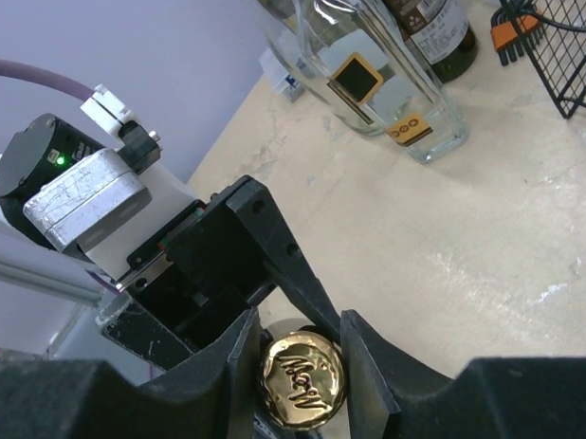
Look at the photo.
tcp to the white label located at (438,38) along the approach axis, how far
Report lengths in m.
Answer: Close to 0.348m.
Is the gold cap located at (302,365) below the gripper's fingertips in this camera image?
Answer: Yes.
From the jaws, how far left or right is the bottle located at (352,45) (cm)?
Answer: From here, 4.1cm right.
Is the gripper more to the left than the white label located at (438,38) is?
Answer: yes
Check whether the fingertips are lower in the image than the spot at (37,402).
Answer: No.
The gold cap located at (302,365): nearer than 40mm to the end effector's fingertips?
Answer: yes
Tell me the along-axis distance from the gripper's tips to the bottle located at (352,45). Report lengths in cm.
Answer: Around 24.5cm to go.
